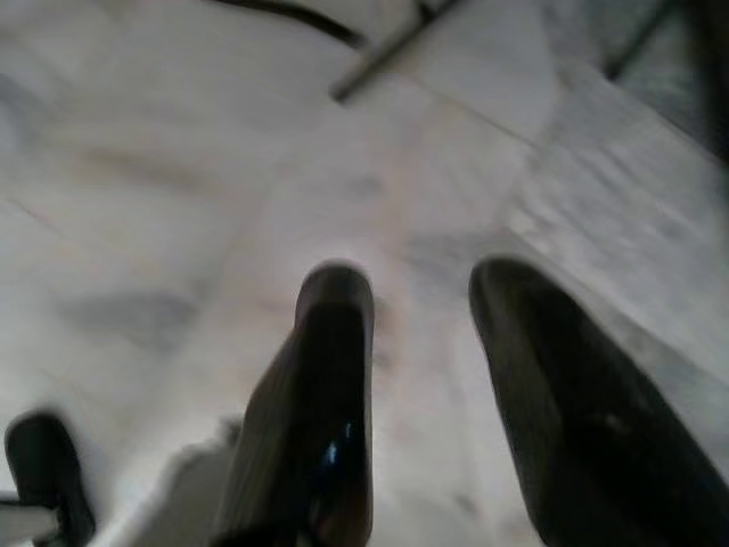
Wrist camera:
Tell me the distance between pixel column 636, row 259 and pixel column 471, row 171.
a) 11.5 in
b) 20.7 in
a
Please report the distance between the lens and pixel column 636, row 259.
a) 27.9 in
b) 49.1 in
a
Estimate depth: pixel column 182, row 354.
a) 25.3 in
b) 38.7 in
a
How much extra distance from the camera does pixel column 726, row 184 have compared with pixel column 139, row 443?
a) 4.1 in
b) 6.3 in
a
